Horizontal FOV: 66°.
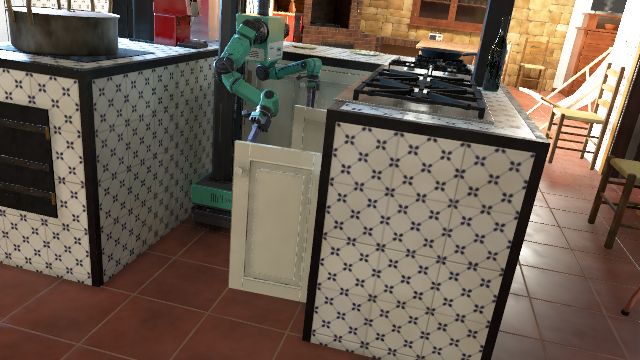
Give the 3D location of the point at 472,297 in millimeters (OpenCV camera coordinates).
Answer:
(502, 387, 1611)

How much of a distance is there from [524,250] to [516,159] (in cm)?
149.5

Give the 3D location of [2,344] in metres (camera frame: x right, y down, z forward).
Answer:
(-1.073, 0.556, 1.653)

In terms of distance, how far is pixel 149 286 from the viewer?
6.734 feet

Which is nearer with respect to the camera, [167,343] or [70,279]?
[167,343]

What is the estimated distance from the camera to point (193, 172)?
2674 millimetres

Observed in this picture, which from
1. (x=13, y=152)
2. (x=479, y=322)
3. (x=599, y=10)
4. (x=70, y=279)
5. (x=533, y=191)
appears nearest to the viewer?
(x=533, y=191)

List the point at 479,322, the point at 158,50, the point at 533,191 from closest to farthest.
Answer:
the point at 533,191, the point at 479,322, the point at 158,50

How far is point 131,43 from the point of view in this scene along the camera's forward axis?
256.9 centimetres

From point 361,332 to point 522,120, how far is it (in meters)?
0.93

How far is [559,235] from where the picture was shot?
117.72 inches

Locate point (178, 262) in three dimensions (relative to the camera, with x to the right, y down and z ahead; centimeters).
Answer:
(-65.2, 38.0, 225.3)

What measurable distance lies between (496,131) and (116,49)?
1.61m

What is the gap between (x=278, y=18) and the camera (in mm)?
2350

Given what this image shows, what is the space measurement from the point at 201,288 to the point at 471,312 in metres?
1.10

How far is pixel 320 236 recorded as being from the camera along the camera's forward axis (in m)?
1.67

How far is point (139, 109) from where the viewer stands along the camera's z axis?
2070 mm

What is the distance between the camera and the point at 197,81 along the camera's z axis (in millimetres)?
2532

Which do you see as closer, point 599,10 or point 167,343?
point 167,343

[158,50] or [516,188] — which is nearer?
[516,188]

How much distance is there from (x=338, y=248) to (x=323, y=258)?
6.9 cm

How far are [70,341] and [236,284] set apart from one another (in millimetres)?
614

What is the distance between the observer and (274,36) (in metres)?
2.34
